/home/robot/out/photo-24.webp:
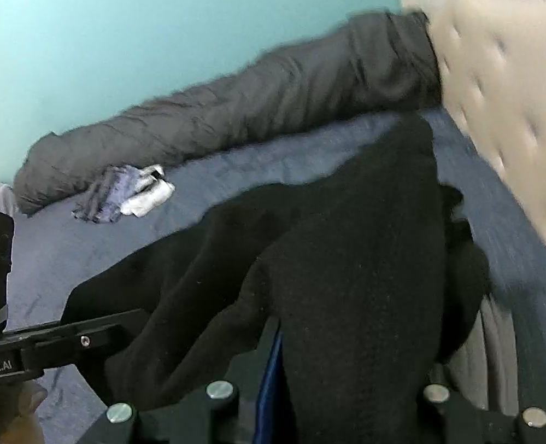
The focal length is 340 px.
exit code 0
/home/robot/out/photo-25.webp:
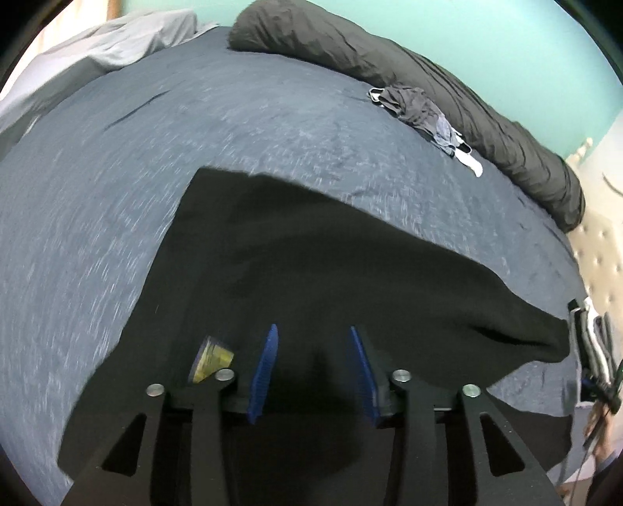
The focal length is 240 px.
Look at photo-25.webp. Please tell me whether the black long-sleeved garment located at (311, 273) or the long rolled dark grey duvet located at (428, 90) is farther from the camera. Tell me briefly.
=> The long rolled dark grey duvet is farther.
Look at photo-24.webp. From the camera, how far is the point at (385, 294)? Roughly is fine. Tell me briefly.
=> The point at (385, 294) sits about 9cm away.
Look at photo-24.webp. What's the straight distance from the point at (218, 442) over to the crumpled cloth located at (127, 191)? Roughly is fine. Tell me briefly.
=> About 103cm, straight-line.
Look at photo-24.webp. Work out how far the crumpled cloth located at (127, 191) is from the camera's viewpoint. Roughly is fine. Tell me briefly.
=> 98cm from the camera.
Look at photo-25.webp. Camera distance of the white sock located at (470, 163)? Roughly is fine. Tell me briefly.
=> Roughly 57cm.
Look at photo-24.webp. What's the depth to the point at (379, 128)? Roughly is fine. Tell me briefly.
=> Depth: 79cm.
